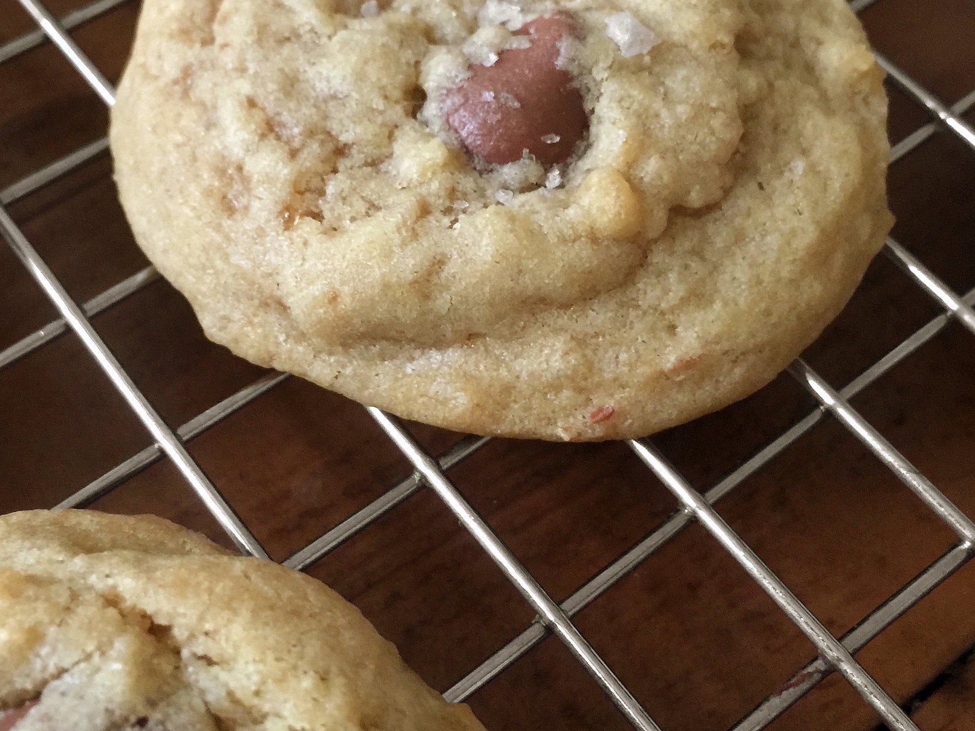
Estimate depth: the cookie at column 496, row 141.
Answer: About 21.2 centimetres from the camera.
